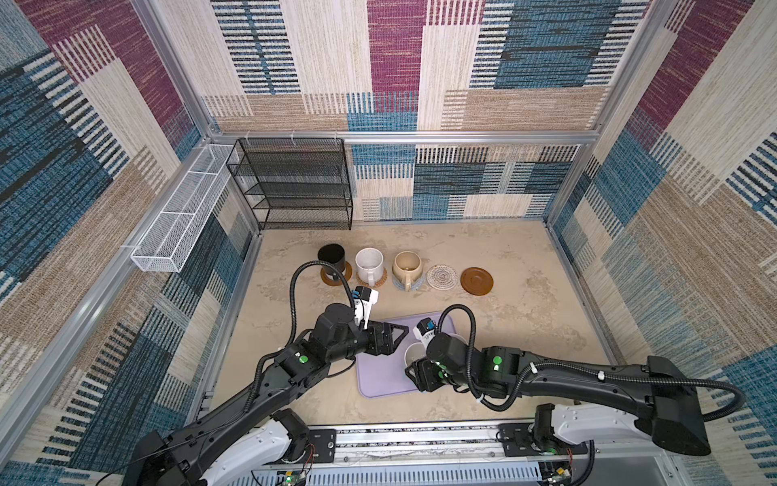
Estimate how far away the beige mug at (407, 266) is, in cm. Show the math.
Physical size ≈ 10.8 cm
Endpoints: (398, 252), (416, 279)
Apparent size = √((416 − 398)² + (279 − 252)²) = 32 px
Focal length ≈ 310 px
Depth = focal length × physical size ÷ apparent size = 310 × 10.8 ÷ 32 = 104.6 cm
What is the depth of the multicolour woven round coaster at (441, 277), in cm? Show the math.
Physical size ≈ 10.7 cm
Endpoints: (430, 266), (452, 288)
Apparent size = √((452 − 430)² + (288 − 266)²) = 31 px
Depth = focal length × physical size ÷ apparent size = 310 × 10.7 ÷ 31 = 107.0 cm
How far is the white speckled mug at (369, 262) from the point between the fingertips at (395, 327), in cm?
33.6
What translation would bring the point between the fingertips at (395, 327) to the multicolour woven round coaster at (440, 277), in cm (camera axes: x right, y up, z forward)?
15.8, 9.8, 30.4
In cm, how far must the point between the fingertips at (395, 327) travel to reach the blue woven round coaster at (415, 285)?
30.2
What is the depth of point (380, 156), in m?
1.039
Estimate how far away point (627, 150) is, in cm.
85.5
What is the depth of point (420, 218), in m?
1.260
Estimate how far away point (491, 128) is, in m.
0.968
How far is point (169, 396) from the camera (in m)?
0.783
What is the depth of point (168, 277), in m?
0.783
